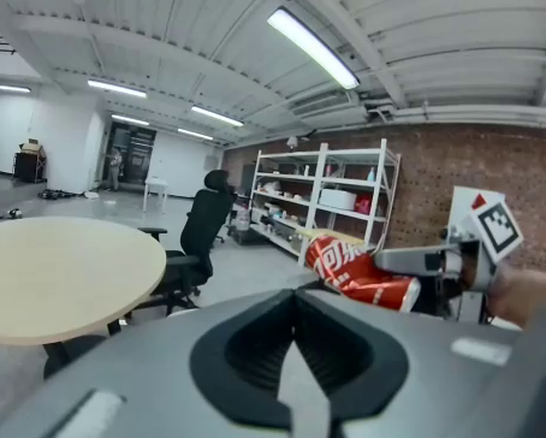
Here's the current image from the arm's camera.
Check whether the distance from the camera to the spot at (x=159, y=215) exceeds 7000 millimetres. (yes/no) no
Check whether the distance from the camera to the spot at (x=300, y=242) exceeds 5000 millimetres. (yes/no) no
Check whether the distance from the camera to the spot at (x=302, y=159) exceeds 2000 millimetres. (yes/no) yes
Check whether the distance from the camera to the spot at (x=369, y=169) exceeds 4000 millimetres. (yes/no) no
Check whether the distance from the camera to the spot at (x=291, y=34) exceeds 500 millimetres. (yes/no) yes
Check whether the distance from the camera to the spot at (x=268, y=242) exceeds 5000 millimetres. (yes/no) no
